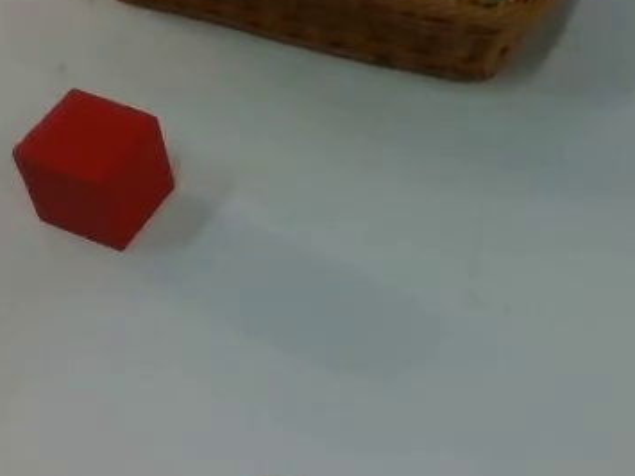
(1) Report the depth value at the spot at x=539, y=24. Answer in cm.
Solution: 61.6 cm
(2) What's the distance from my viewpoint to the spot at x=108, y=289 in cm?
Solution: 51.0 cm
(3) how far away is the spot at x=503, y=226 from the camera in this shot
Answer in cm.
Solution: 51.9 cm
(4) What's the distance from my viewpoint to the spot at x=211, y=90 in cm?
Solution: 59.6 cm
